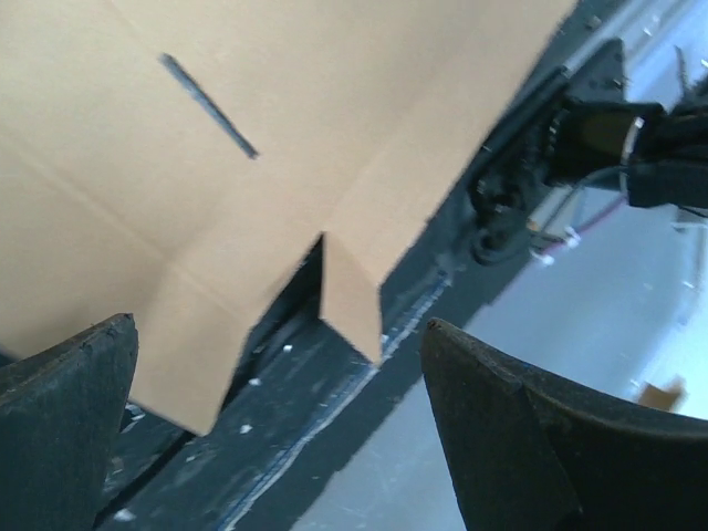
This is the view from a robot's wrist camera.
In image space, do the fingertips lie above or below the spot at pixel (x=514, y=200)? Below
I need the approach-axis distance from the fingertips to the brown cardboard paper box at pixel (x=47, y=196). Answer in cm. About 5.6 centimeters
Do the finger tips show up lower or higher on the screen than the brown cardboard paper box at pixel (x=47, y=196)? Lower
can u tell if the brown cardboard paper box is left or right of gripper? Left
